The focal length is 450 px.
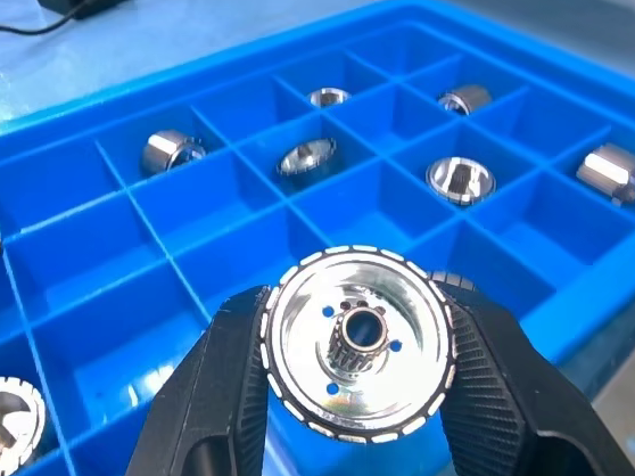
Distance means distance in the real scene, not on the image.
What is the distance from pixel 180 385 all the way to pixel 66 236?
146mm

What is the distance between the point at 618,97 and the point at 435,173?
88mm

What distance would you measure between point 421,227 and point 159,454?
0.168 metres

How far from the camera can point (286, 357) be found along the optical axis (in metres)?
0.081

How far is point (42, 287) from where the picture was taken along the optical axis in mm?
190

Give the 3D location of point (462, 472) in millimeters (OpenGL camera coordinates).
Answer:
(26, -41, -79)

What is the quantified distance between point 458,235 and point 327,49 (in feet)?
0.468

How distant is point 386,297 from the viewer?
90 millimetres

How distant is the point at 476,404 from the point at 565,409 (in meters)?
0.014

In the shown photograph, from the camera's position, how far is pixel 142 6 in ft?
1.454

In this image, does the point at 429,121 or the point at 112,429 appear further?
the point at 429,121

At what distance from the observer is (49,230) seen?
178mm

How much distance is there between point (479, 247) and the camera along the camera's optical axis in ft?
0.594

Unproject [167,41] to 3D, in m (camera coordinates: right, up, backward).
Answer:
(-0.133, 0.174, -0.391)

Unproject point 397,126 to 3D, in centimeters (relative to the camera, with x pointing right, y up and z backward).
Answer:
(4.5, 6.3, -26.0)

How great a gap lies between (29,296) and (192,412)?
0.142 meters

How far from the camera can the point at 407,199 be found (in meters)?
0.209

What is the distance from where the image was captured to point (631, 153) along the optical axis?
20.9 cm

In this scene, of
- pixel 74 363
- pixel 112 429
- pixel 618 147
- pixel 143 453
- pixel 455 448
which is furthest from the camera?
pixel 618 147

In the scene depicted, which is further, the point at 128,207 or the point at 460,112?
the point at 460,112

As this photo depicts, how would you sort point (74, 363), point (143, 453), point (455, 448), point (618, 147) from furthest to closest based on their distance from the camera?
1. point (618, 147)
2. point (74, 363)
3. point (455, 448)
4. point (143, 453)

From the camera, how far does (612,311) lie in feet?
0.437

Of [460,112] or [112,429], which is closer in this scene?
[112,429]
